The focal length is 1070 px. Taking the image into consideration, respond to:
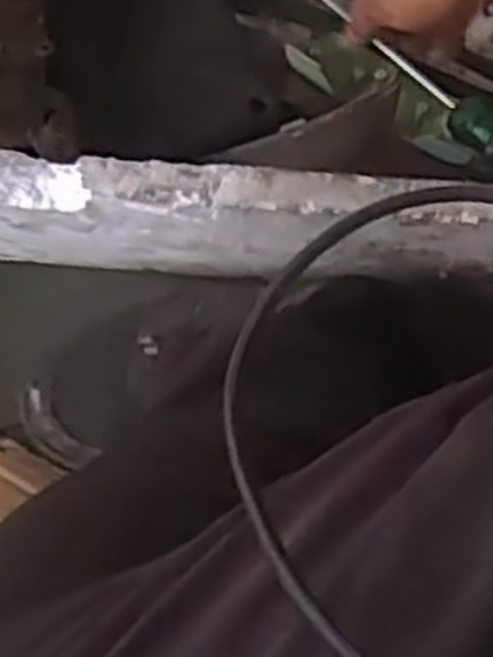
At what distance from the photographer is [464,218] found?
564mm

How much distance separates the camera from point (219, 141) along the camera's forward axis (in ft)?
2.230

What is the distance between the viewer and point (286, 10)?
713 mm

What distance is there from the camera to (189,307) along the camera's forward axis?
651 millimetres

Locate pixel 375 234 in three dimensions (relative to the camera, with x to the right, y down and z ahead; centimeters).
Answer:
(7.3, -5.3, 59.6)

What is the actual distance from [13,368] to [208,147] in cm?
19.3

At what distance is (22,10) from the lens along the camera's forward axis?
0.709m

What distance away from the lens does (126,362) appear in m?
0.639

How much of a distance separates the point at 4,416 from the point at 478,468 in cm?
44.3

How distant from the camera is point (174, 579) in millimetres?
344

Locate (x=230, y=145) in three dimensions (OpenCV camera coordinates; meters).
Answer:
(-0.010, -0.118, 0.678)

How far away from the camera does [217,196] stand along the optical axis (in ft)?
1.872

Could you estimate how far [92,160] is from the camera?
22.73 inches

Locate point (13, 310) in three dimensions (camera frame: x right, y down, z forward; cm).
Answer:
(-15.4, -1.4, 71.6)
